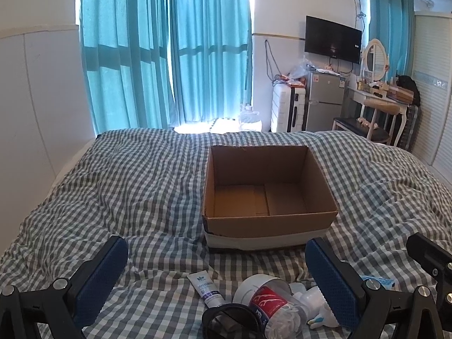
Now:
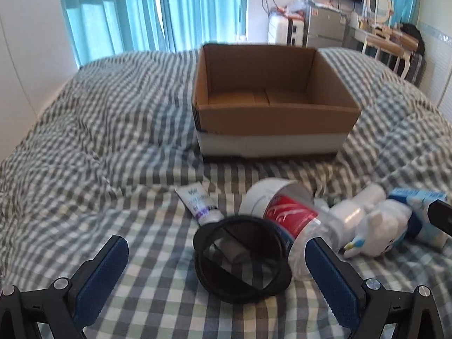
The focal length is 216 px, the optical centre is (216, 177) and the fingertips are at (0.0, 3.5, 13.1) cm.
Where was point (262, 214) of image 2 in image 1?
[249, 301]
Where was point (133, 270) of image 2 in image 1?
[159, 334]
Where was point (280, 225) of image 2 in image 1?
[260, 308]
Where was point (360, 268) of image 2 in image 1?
[320, 337]
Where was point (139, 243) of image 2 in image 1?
[162, 316]
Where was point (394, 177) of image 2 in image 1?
[364, 262]
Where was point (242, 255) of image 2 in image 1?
[235, 326]
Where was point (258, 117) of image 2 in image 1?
[253, 225]
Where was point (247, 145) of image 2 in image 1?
[244, 242]
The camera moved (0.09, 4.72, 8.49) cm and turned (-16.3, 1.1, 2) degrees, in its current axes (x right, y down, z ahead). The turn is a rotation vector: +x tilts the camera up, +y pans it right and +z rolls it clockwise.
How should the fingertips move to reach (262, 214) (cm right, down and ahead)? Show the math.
In image 1: (249, 301)
Lens distortion: too large to triangulate
Depth ~ 17.9 cm
Right of the camera ~ 4.0 cm
Down from the camera ~ 3.1 cm
Offset = (right, down, depth) - fingertips = (4.0, 3.1, 17.9) - (0.0, 3.5, 13.1) = (4.0, -0.4, 4.8) cm
Would the fingertips close on that exact spot? no
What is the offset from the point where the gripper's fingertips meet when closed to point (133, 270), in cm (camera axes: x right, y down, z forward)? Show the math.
In image 1: (159, 334)
Lens distortion: too large to triangulate
Depth ~ 14.3 cm
Right of the camera ~ -6.2 cm
Down from the camera ~ 7.0 cm
Offset = (right, down, depth) - fingertips = (-6.2, 7.0, 14.3) - (0.0, 3.5, 13.1) = (-6.2, 3.5, 1.2) cm
Would the fingertips close on that exact spot? no
